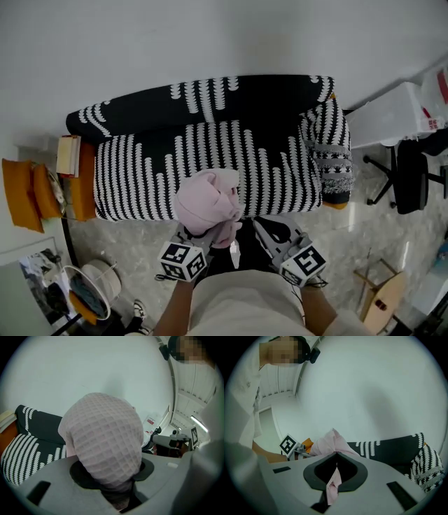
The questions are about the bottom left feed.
- How far off is the spot at (x=144, y=419) from whoever took this picture in centimeters? Return JSON.
- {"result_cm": 112.7}
- In terms of distance from the camera, does the spot at (x=113, y=383) exceed the spot at (x=152, y=385)? Return JSON.
- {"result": false}
- Depth check: which is nearer the camera, the spot at (x=145, y=446) or the spot at (x=70, y=398)? Return JSON.
- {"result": "spot at (x=70, y=398)"}
- Out of the spot at (x=148, y=413) and the spot at (x=91, y=377), which one is the farther away? Return JSON.
- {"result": "spot at (x=148, y=413)"}
